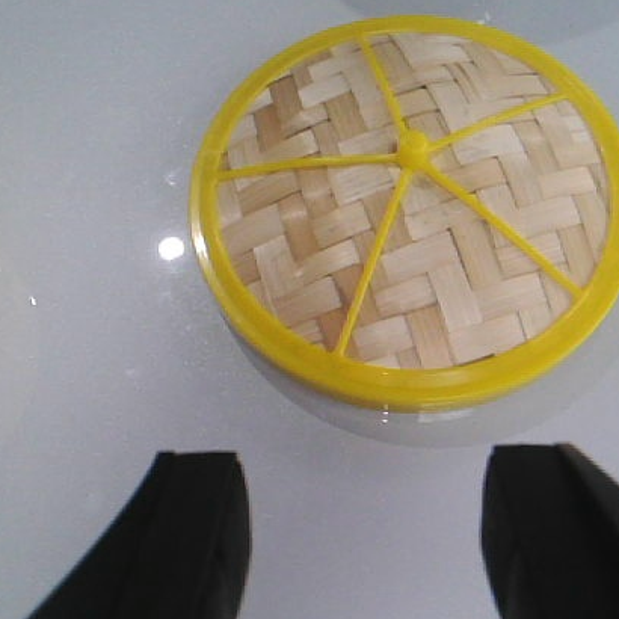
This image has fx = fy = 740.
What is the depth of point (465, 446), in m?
0.331
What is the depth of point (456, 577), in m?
0.307
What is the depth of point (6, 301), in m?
0.366
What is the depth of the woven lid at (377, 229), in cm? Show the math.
True size ≈ 21.6 cm
Opposite edges: (224, 306), (606, 115)
Size in the image = √((606 - 224)² + (306 - 115)²) = 427 px
Depth = focal length · true size / size in the image = 740 · 21.6 / 427 = 37.4 cm
